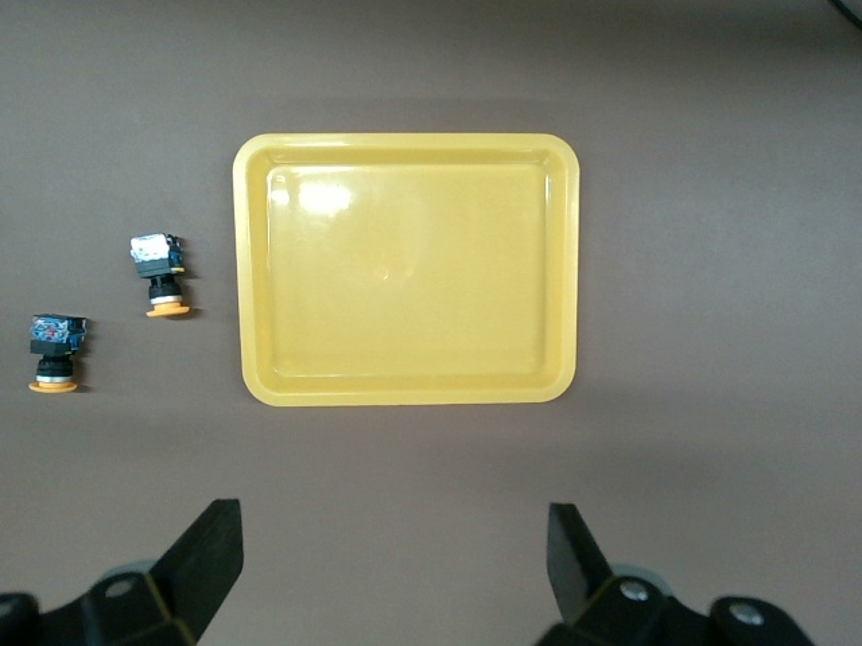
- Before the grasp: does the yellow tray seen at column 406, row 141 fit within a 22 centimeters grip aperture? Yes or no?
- no
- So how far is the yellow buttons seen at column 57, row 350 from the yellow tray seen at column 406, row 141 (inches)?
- 15.6 inches
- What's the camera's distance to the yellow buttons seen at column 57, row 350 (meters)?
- 0.506 meters
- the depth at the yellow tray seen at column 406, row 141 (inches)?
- 19.7 inches
